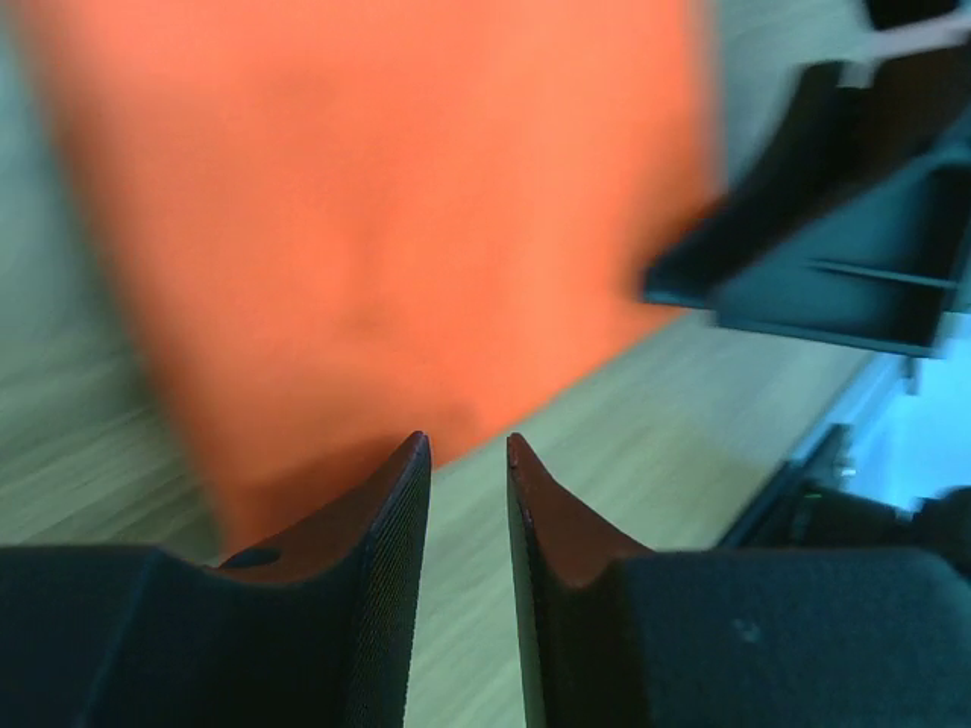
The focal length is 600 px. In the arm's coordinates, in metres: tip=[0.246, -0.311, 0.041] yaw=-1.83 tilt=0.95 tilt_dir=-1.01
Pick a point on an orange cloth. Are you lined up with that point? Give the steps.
Orange cloth: pixel (383, 216)
Going straight down, the gripper lands at: (403, 422)
Offset right in the image ≈ -0.004 m
Offset up in the image ≈ 0.056 m
Image right, in the arm's axes = (cos(yaw), sin(yaw)) = (cos(-1.83), sin(-1.83)) = (-0.256, -0.967)
Image up, in the arm's axes = (-sin(yaw), cos(yaw)) = (0.967, -0.256)
Move = offset right × image right + offset up × image up = -0.004 × (-0.256, -0.967) + 0.056 × (0.967, -0.256) = (0.055, -0.010) m
New position = tip + move = (0.246, -0.311) + (0.055, -0.010) = (0.301, -0.321) m
Distance to move = √(0.055² + (-0.010)²) = 0.056 m
Lined up (within 0.02 m)? 0.056 ≥ 0.02, so no
